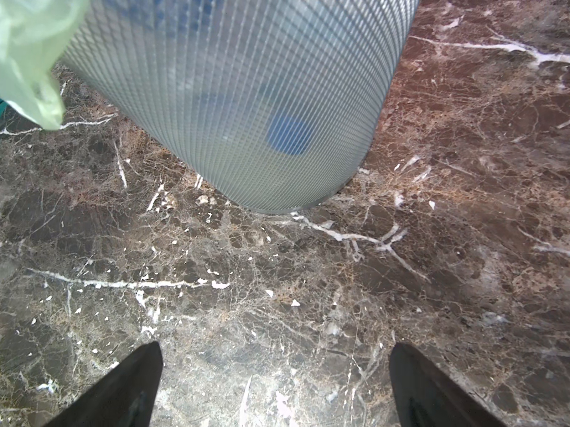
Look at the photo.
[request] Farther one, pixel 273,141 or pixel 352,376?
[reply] Pixel 352,376 lies farther out.
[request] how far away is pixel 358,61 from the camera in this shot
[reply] The depth is 13.9 centimetres.
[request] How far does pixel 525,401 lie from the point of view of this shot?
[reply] Somewhere near 18.8 centimetres.
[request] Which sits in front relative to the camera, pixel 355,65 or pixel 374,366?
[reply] Pixel 355,65, I think.
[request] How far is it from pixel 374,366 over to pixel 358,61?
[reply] That's roughly 22.2 centimetres.
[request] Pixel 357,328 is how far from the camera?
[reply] The depth is 22.4 centimetres.
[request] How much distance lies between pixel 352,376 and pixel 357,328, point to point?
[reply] About 3.8 centimetres.
